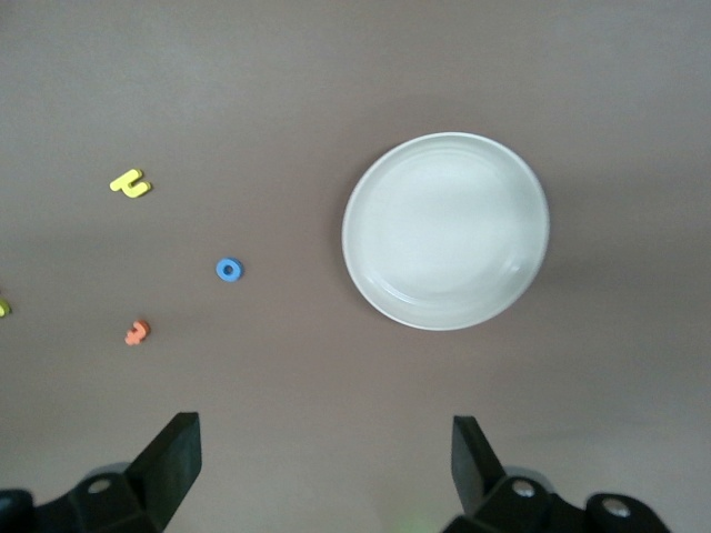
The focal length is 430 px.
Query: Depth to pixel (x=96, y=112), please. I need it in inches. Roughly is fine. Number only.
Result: 16
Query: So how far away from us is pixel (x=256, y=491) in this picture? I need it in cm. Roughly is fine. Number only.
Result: 56
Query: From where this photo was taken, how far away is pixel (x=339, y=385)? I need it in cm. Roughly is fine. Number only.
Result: 50
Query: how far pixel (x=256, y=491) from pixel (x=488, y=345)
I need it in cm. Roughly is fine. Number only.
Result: 36
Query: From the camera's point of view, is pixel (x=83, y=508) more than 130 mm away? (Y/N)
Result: N.
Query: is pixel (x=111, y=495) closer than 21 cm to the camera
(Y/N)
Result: Y.
